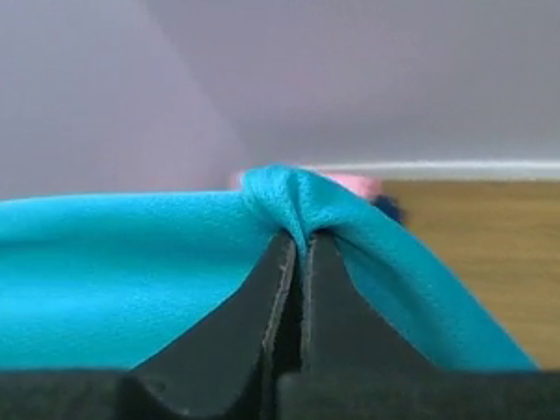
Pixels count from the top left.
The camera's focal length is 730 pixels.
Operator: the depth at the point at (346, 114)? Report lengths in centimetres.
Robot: ~96.1 centimetres
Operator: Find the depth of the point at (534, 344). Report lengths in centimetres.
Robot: ~69.6 centimetres
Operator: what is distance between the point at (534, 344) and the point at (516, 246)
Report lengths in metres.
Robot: ~0.128 metres
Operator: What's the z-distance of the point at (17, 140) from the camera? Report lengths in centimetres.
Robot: ~85.9 centimetres
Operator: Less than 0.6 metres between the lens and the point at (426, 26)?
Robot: No
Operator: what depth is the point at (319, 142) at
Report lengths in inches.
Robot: ~41.1 inches
